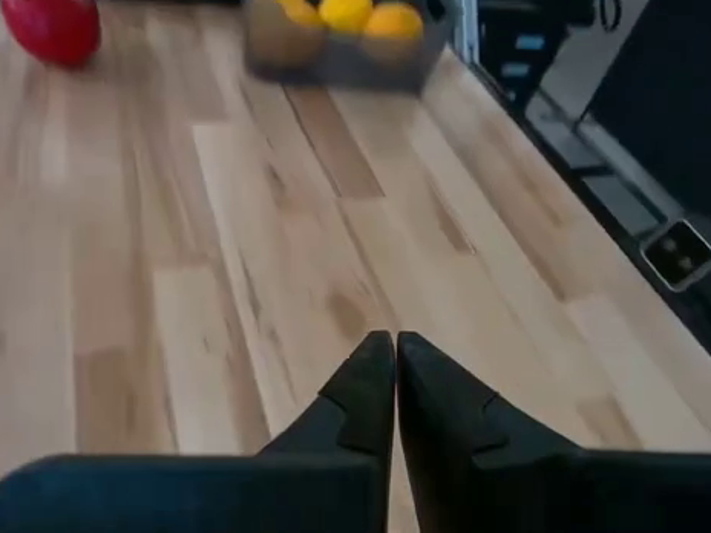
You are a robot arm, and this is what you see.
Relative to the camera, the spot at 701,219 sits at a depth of 36 cm.
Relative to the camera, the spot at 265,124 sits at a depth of 41 cm.
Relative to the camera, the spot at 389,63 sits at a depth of 46 cm.
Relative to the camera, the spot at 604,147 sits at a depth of 215 cm.
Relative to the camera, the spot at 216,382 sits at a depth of 26 cm.
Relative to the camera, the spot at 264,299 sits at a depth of 30 cm.
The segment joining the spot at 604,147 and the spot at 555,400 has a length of 216 cm.
